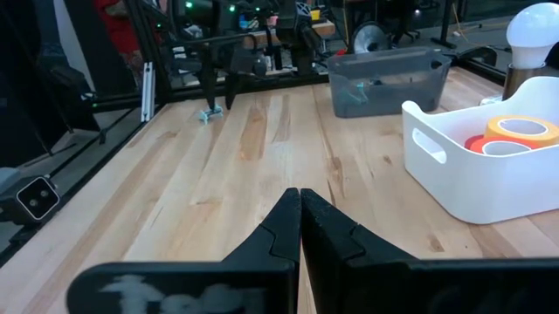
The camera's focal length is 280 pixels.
From the camera's viewpoint, the farther of the surface at [544, 242] and the surface at [86, 30] is the surface at [86, 30].
Of the surface at [381, 168] and the surface at [149, 25], the camera is farther from the surface at [149, 25].
Of the surface at [415, 197] and the surface at [177, 47], the one nearer the lens is the surface at [415, 197].
Measured in 3D, the distance from the surface at [544, 242] to the surface at [86, 30] is 3174mm.
Seen from the camera, the surface at [463, 198] lies at a depth of 262mm.
